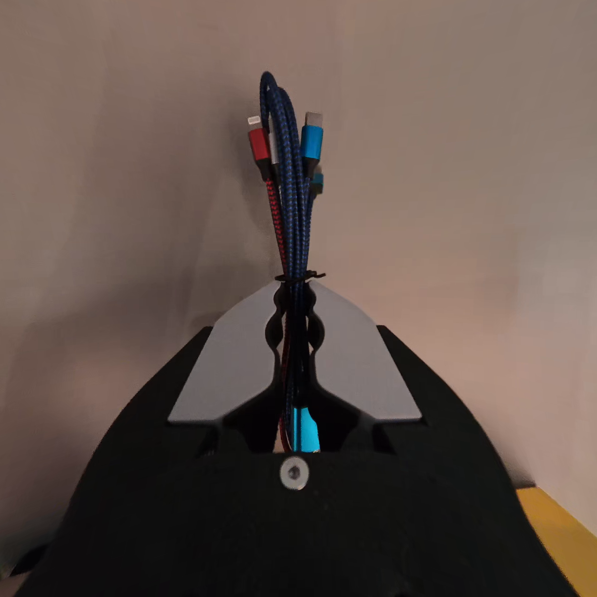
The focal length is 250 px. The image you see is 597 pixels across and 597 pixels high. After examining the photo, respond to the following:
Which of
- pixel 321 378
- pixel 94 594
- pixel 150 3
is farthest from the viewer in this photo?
pixel 150 3

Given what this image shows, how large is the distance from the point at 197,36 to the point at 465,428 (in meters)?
0.223

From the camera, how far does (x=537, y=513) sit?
0.635ft

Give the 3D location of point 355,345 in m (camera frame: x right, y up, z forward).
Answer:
(0.020, -0.016, 0.087)

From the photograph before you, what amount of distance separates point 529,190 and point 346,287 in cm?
13.3

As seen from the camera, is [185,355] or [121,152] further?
[121,152]

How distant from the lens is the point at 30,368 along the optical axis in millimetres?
190

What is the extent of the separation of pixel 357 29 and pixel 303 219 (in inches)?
4.87

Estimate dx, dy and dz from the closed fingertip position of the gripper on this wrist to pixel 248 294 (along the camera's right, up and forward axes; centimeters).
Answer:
(-3.4, -0.4, 3.3)

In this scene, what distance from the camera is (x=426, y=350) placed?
188 mm

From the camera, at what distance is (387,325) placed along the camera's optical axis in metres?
0.184

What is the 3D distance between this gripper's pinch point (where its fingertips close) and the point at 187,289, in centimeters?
8.4

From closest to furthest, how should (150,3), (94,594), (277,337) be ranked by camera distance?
1. (94,594)
2. (277,337)
3. (150,3)

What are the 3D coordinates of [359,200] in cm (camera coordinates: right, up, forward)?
(4.0, 6.4, 16.4)

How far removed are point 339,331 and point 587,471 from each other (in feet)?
0.963

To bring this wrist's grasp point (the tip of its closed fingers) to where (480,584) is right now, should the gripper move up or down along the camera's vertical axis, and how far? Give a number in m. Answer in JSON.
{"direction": "down", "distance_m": 0.050}

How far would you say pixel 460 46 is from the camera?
145 millimetres

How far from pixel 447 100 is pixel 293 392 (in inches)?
7.57

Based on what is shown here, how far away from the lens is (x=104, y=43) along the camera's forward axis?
0.144 metres

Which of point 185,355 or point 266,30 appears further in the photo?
point 266,30

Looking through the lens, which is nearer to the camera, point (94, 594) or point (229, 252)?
point (94, 594)

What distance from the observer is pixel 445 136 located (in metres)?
0.156

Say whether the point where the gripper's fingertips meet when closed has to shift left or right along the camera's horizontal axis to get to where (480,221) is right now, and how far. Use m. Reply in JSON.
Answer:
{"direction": "right", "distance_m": 0.123}

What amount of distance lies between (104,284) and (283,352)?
5.61 inches

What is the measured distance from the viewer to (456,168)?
160 millimetres

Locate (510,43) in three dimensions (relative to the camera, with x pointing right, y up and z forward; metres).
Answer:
(0.122, 0.148, 0.145)

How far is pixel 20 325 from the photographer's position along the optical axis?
18.2 cm
